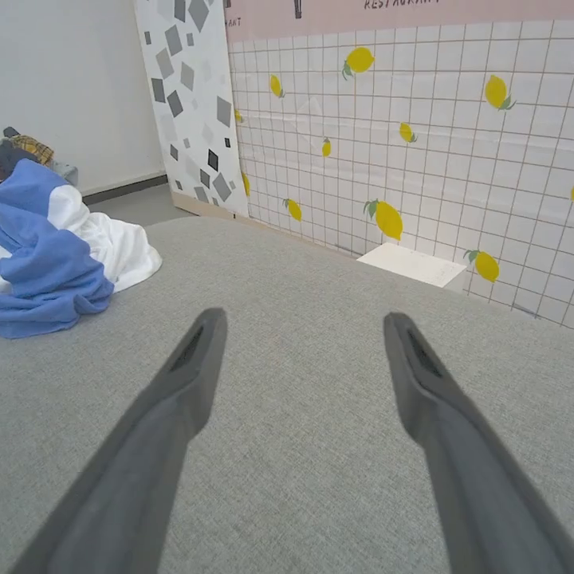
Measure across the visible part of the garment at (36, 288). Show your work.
True size: about 15.6 cm
Edge pixels: (6, 337), (87, 209)
Size in the image = sqrt((87 - 6)^2 + (337 - 209)^2) = 151 px
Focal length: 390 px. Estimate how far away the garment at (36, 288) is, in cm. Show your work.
Depth = focal length * true size / size in the image = 390 * 15.6 / 151 = 40.3 cm
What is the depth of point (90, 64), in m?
1.755
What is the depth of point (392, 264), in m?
0.948
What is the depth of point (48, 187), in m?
0.425
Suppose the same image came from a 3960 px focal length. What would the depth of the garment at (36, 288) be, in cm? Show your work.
Depth = focal length * true size / size in the image = 3960 * 15.6 / 151 = 409.1 cm
